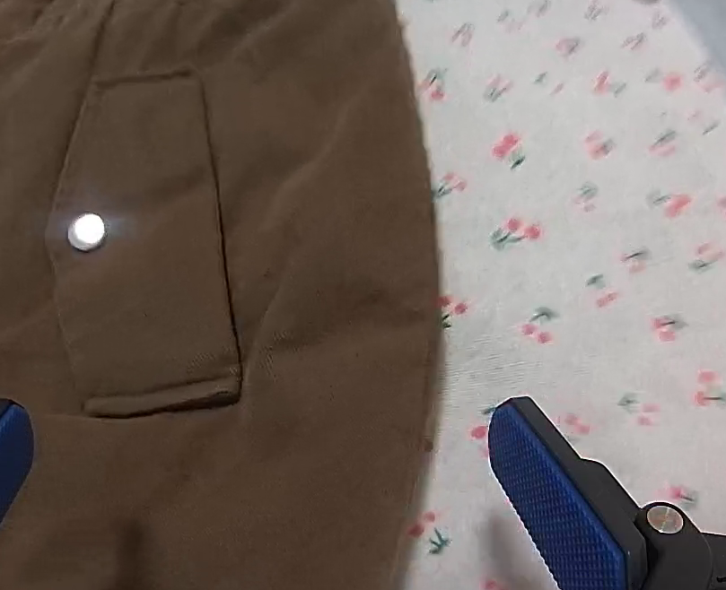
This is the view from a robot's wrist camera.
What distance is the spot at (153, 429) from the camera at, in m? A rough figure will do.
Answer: 0.16 meters or so.
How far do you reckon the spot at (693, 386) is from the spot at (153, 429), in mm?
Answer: Roughly 195 millimeters in a straight line.
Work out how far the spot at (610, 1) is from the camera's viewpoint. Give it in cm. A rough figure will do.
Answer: Close to 27 centimeters.
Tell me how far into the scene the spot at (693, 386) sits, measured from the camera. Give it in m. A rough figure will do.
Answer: That's 0.19 meters.
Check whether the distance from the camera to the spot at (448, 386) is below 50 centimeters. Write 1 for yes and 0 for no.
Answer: 1
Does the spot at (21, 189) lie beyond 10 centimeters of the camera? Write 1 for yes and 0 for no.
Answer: 1
